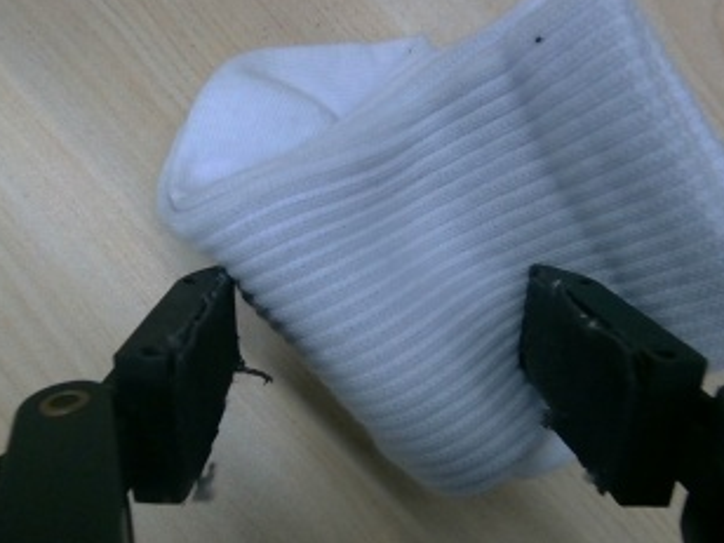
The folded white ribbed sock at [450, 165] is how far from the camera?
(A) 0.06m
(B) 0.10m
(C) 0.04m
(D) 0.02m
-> B
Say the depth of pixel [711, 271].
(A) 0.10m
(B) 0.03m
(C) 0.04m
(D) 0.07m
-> A
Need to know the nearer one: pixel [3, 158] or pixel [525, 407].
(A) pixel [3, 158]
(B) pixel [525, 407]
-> B
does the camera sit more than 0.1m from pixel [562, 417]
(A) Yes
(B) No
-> B
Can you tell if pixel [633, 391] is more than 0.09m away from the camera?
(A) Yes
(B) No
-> B
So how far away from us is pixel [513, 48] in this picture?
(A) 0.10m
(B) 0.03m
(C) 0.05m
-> A
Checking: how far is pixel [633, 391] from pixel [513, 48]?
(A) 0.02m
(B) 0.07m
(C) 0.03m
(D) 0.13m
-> B
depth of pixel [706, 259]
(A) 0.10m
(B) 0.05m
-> A
